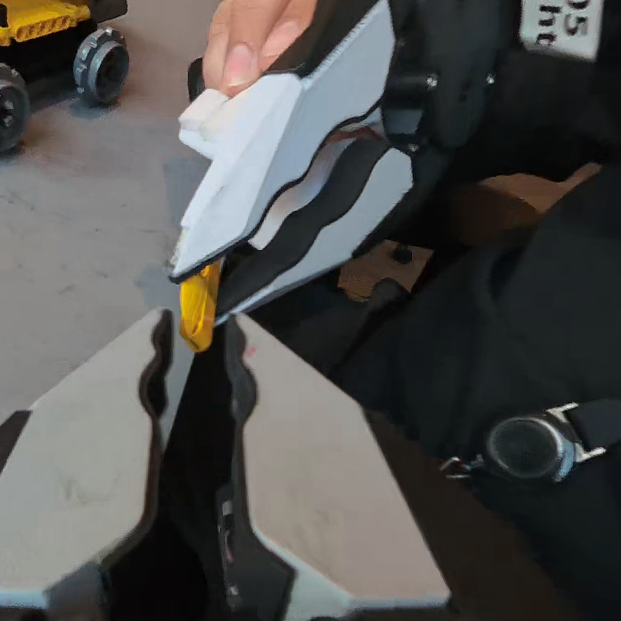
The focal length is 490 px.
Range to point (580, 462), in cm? 19.6 cm
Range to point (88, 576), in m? 0.058 m
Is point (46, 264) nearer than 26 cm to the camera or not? yes
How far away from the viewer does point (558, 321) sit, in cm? 22.7 cm
